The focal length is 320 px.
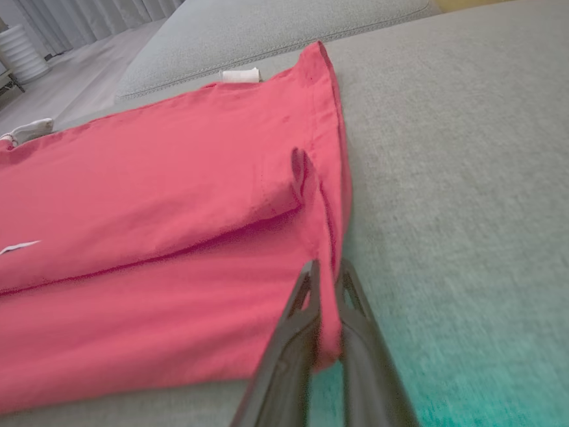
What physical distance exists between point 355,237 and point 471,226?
4.2 cm

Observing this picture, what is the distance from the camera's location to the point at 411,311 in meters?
0.095

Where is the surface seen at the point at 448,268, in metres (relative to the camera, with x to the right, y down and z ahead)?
(0.055, 0.019, 0.101)

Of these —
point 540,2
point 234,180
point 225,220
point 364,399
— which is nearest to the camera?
point 364,399

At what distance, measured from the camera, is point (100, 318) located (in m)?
0.123

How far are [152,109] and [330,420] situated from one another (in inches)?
9.90

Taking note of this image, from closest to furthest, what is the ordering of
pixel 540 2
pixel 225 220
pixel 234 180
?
1. pixel 225 220
2. pixel 234 180
3. pixel 540 2

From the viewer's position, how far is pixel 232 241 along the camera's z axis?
0.134 metres

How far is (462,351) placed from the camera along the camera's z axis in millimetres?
83

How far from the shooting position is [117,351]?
0.109 m

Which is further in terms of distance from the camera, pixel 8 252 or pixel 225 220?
pixel 8 252

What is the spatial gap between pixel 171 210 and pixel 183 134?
0.083m

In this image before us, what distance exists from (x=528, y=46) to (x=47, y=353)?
11.89 inches

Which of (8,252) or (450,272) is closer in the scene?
(450,272)

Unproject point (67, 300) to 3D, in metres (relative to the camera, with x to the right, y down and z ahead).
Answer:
(-0.088, 0.036, 0.137)

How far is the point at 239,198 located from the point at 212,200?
0.62 inches

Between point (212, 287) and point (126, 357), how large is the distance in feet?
0.114

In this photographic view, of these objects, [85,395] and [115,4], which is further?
[115,4]

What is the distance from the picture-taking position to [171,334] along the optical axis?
10.8 cm

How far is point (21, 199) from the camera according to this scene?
0.699 feet

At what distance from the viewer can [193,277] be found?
125mm

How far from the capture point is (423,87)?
0.187 meters

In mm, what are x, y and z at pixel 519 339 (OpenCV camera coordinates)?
(67, 36, 80)
